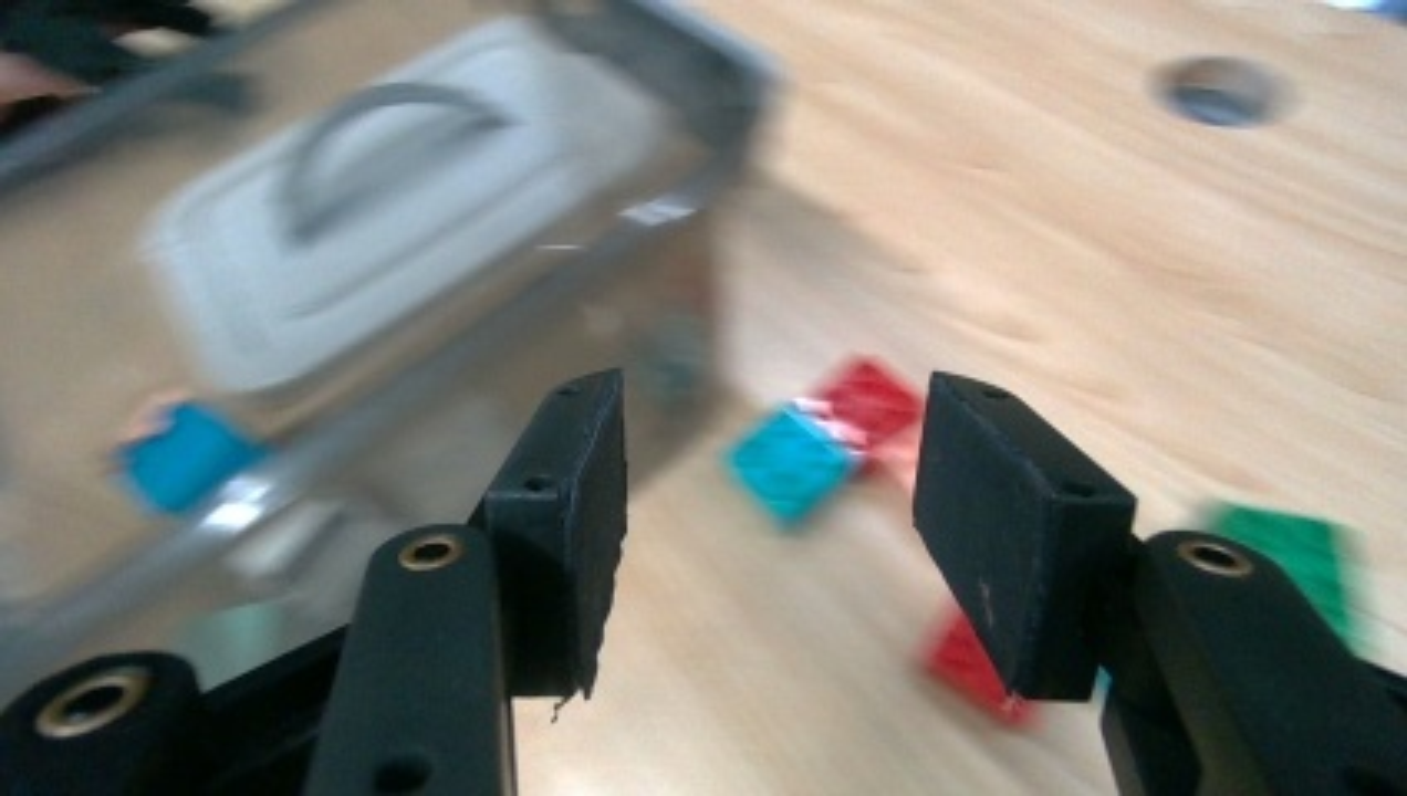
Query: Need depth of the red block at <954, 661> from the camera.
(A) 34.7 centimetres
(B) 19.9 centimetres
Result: (B) 19.9 centimetres
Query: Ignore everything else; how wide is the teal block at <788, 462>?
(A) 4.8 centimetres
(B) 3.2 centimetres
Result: (B) 3.2 centimetres
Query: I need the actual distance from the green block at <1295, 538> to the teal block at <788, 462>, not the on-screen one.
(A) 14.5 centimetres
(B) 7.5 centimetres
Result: (A) 14.5 centimetres
